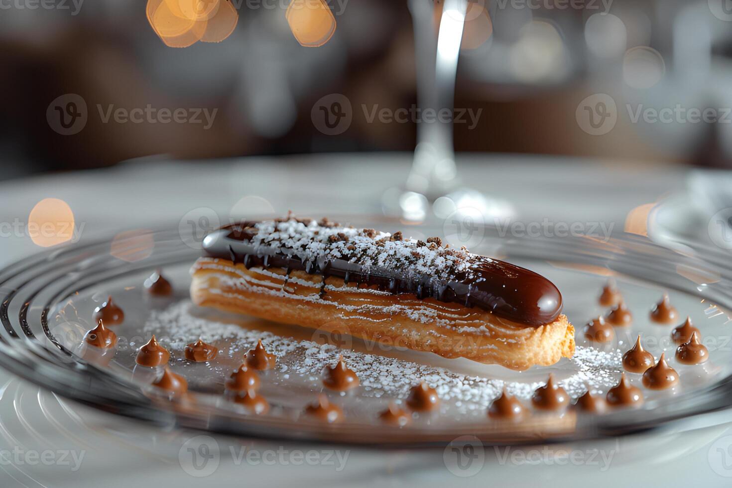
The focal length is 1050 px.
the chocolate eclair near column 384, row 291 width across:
0.035 meters
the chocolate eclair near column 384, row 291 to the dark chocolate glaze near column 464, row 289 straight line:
0.030 meters
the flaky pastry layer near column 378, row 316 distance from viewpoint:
0.347 meters
